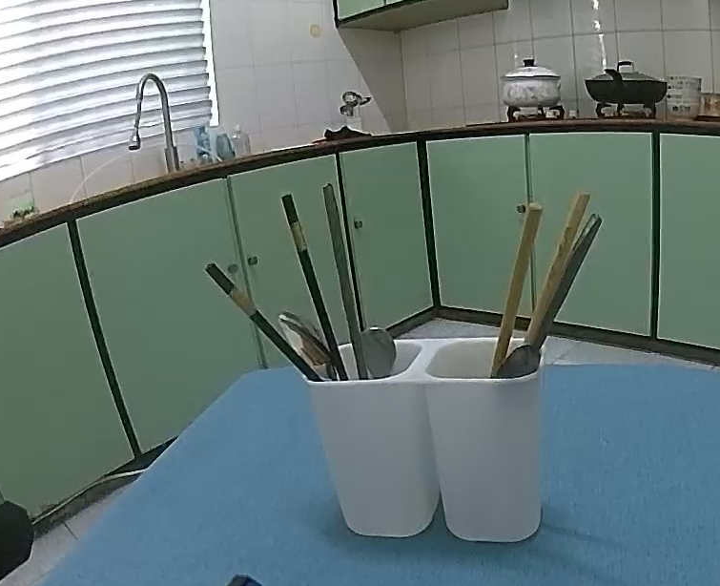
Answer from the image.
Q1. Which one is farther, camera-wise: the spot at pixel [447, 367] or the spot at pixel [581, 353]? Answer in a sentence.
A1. The spot at pixel [581, 353] is further.

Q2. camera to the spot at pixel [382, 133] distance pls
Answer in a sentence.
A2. The depth is 2.83 m.

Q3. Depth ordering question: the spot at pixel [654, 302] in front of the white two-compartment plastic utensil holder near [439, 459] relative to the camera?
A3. No

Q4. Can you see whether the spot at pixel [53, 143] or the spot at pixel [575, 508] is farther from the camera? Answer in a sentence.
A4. It would be the spot at pixel [53, 143].

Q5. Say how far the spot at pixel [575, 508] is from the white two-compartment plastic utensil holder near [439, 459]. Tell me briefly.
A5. 0.11 m

